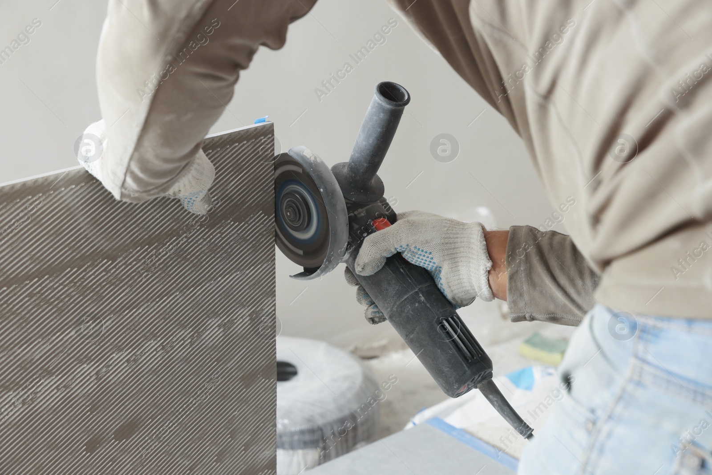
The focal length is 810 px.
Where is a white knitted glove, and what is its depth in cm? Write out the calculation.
Position in the image: (434, 255)
Endpoints: (362, 245), (491, 265)
Size in the image = √((491 − 362)² + (265 − 245)²) = 131 px
True size ≈ 14.0 cm
Depth = focal length × true size / size in the image = 810 × 14.0 / 131 = 86.6 cm
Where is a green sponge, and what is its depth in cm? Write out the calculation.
Position in the image: (543, 349)
Endpoints: (519, 345), (565, 350)
Size in the image = √((565 − 519)² + (350 − 345)²) = 46 px
True size ≈ 10.6 cm
Depth = focal length × true size / size in the image = 810 × 10.6 / 46 = 186.7 cm
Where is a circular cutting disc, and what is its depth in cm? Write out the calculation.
Position in the image: (300, 214)
Endpoints: (285, 153), (311, 267)
Size in the image = √((311 − 285)² + (267 − 153)²) = 117 px
True size ≈ 11.8 cm
Depth = focal length × true size / size in the image = 810 × 11.8 / 117 = 81.7 cm
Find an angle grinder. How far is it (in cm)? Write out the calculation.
Position in the image: (399, 284)
Endpoints: (305, 147), (527, 438)
Size in the image = √((527 − 305)² + (438 − 147)²) = 366 px
True size ≈ 37.4 cm
Depth = focal length × true size / size in the image = 810 × 37.4 / 366 = 82.8 cm
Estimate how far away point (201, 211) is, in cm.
76.1
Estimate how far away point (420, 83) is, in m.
1.652
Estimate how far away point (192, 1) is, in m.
0.580
